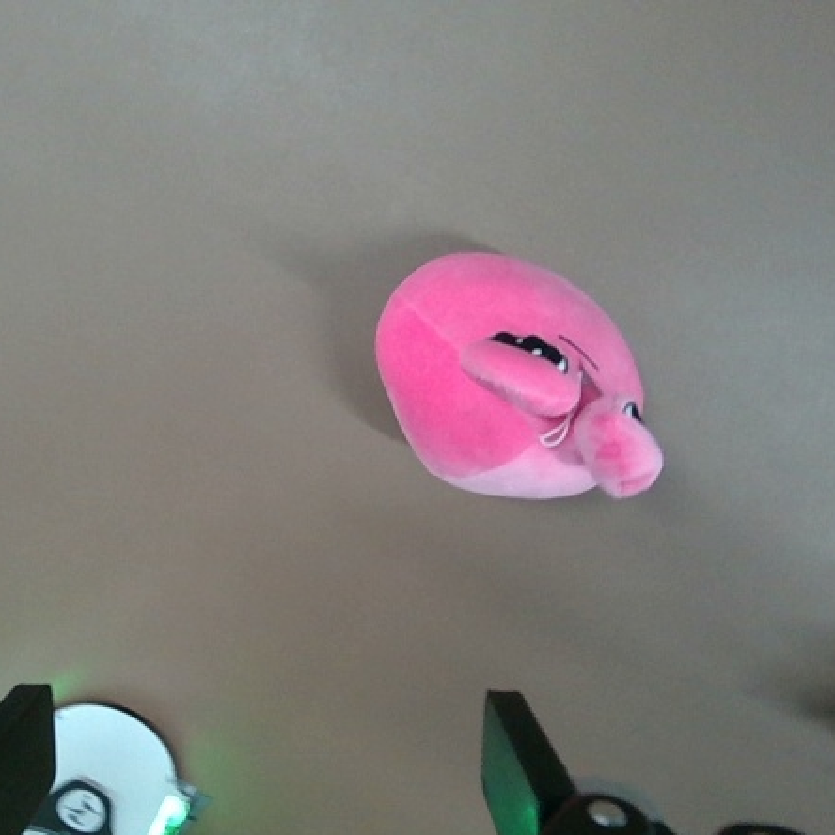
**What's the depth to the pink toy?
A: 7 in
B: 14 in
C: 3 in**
B

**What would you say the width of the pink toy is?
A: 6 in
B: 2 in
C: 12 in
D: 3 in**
A

